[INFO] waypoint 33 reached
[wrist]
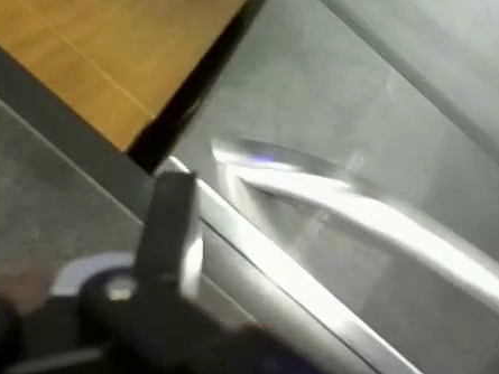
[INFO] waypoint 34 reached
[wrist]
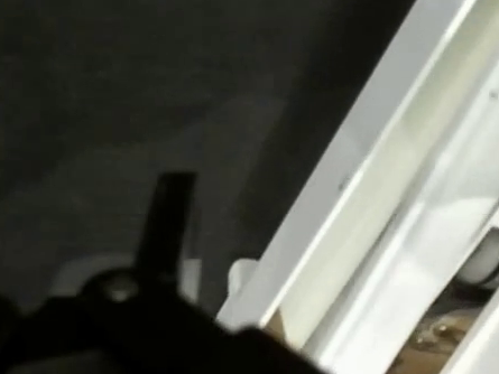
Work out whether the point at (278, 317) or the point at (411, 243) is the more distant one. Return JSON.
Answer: {"result": "point at (278, 317)"}
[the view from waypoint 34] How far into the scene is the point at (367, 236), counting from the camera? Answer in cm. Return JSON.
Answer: {"result_cm": 20.0}
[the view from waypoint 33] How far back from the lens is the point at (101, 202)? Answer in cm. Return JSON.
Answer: {"result_cm": 33.9}
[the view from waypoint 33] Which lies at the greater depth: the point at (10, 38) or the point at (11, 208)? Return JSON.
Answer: {"result": "point at (10, 38)"}
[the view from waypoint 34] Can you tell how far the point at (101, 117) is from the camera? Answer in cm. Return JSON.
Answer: {"result_cm": 22.8}
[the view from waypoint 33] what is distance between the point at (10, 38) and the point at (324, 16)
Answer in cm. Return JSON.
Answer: {"result_cm": 76.2}
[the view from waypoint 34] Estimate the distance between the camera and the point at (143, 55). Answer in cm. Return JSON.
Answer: {"result_cm": 21.6}
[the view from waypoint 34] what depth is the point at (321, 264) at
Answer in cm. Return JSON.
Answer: {"result_cm": 21.0}
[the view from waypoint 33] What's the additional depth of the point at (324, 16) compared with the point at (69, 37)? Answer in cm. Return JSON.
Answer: {"result_cm": 65.1}
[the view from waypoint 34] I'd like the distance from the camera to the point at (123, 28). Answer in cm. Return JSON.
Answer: {"result_cm": 21.1}
